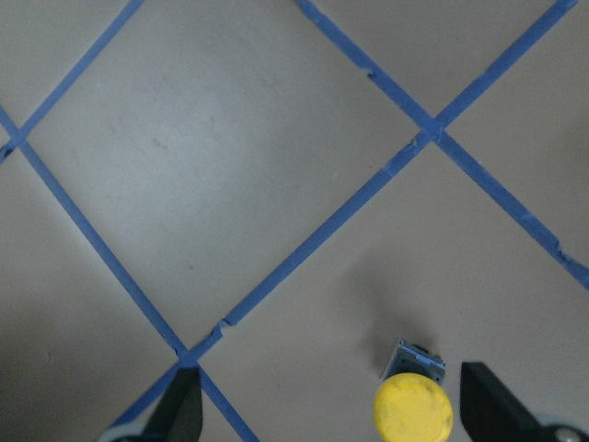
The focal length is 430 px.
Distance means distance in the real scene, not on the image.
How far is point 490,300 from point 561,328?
43 mm

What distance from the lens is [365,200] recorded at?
0.963ft

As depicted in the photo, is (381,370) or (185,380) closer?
(185,380)

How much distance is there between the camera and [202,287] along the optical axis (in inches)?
12.66

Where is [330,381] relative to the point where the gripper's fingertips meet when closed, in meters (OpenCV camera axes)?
(0.012, 0.053, 0.136)

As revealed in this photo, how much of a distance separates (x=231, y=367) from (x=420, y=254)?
0.158 meters

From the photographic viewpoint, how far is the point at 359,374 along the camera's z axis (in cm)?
29.1

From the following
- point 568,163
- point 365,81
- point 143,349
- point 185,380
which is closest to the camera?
point 185,380

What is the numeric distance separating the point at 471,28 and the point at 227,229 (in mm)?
216

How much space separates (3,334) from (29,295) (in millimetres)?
45

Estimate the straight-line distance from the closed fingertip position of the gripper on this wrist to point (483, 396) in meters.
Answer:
0.055

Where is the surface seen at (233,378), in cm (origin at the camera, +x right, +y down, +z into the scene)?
(-4.6, 11.6, 31.3)

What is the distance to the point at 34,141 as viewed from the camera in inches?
14.35

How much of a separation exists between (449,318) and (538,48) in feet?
0.593

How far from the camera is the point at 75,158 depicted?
353 mm

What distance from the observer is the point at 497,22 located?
0.276 metres

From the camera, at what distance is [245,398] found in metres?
0.311

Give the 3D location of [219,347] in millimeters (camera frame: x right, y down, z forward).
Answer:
(-57, 94, 317)

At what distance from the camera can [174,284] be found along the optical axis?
32.7 cm

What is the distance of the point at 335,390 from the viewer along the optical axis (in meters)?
0.295

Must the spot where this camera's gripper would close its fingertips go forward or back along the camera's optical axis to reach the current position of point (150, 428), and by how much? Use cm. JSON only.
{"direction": "back", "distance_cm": 5.0}

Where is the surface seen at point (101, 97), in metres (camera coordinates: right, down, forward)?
(-0.159, -0.101, 0.349)

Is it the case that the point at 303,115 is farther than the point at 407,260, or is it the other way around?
the point at 303,115

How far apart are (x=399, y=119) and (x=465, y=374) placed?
0.627 feet

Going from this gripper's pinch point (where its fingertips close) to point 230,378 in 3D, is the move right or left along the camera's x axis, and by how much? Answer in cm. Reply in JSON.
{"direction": "left", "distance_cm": 6.0}

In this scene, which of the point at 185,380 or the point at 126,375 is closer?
the point at 185,380

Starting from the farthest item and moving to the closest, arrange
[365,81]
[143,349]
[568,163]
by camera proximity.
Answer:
[143,349] > [365,81] > [568,163]
